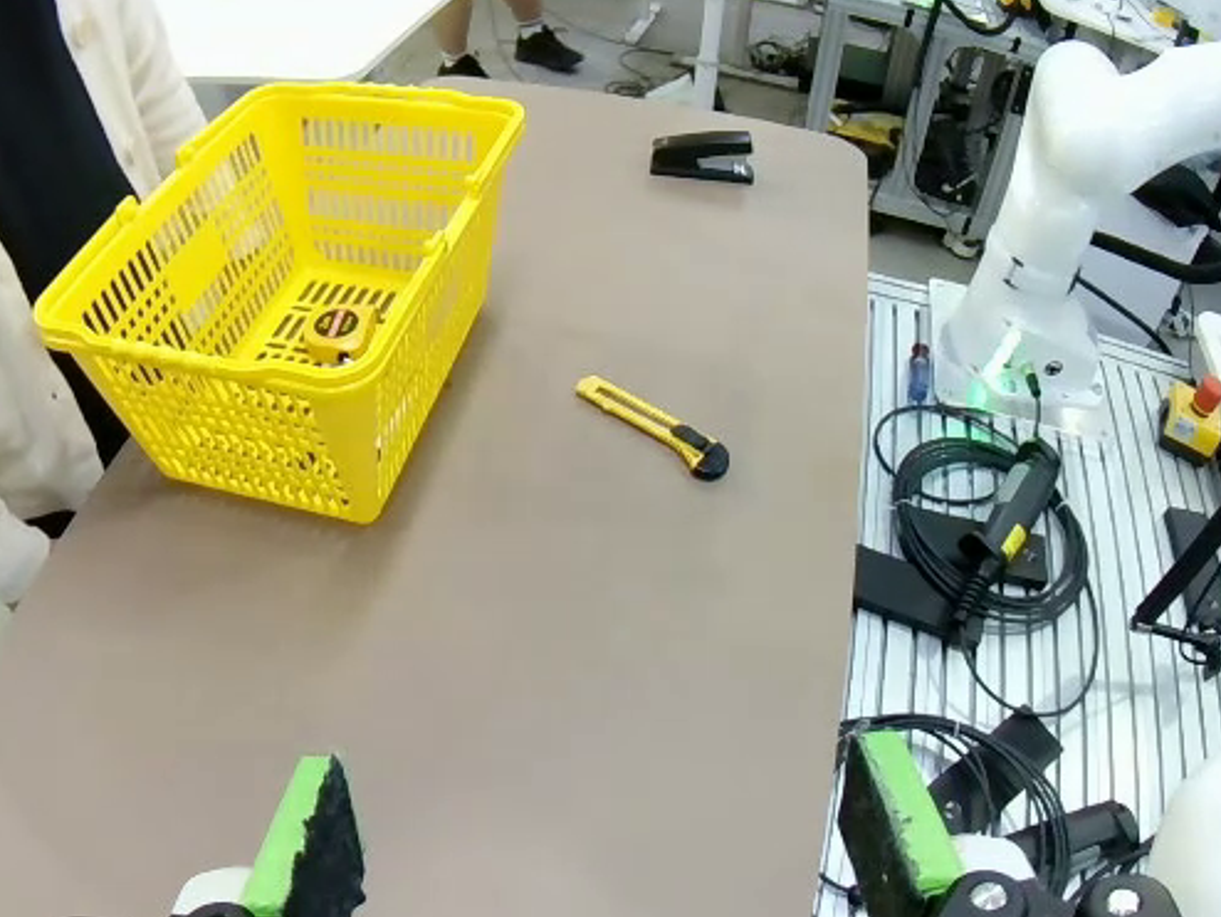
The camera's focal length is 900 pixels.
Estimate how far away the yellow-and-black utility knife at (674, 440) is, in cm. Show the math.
True size ~ 14.1 cm
Endpoints: (580, 385), (725, 470)
Size in pixels = sqrt((725 - 580)**2 + (470 - 385)**2) = 168 px
Distance from the camera = focal length * true size / size in pixels = 900 * 14.1 / 168 = 75.5 cm
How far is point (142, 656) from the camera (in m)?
0.574
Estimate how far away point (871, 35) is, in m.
2.795
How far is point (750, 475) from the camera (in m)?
0.694
